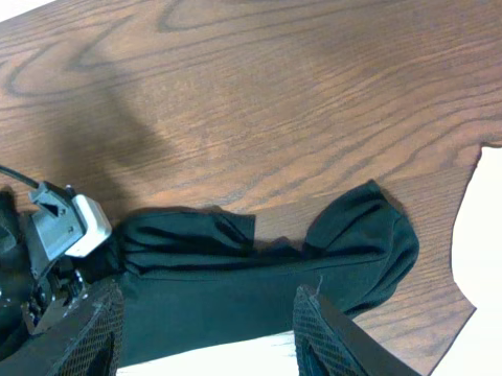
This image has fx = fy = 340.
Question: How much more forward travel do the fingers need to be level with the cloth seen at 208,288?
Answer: 23.7 centimeters

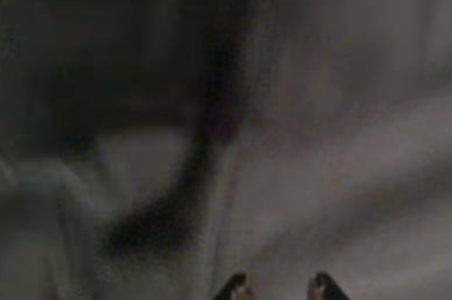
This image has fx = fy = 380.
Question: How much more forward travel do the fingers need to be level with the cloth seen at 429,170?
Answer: 8.4 centimeters

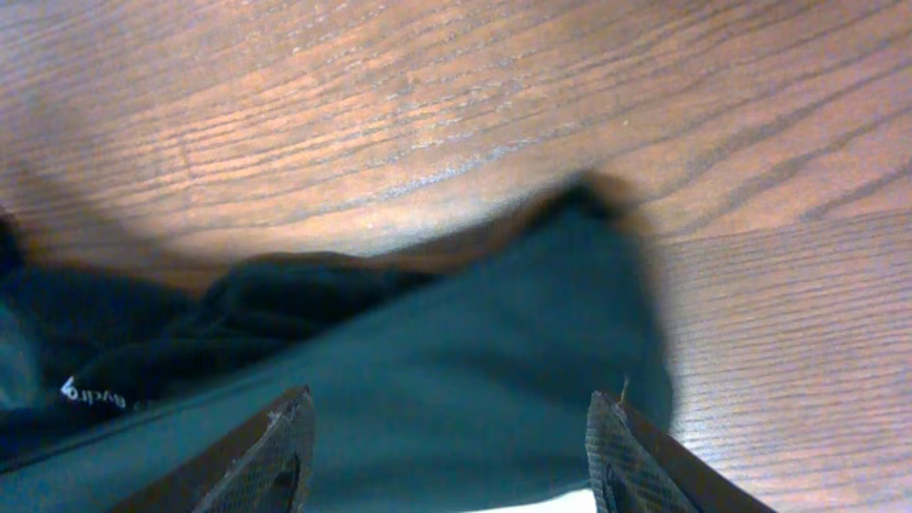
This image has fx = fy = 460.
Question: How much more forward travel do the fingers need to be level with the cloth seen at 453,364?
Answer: 12.8 centimeters

